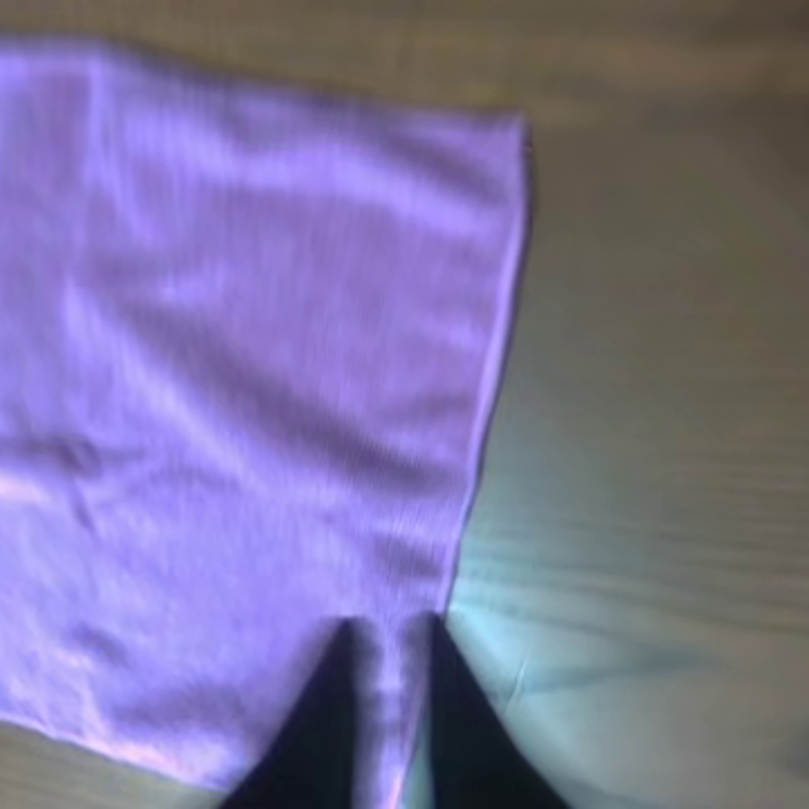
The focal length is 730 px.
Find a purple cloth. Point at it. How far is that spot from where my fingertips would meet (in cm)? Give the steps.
Where the fingertips would meet: at (380, 669), depth ≈ 9.5 cm
Purple cloth: at (167, 261), depth ≈ 27.6 cm
Forward = object depth - fingertip depth = 27.6 - 9.5 = 18.1 cm
Right of the fingertips ≈ -8.1 cm
Down from the fingertips ≈ -8.8 cm
Distance = √(forward² + right² + down²) = √(18.1² + (-8.1)² + (-8.8)²) = 21.7 cm
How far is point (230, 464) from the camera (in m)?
0.285
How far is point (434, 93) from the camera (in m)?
0.241
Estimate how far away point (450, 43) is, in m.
0.237
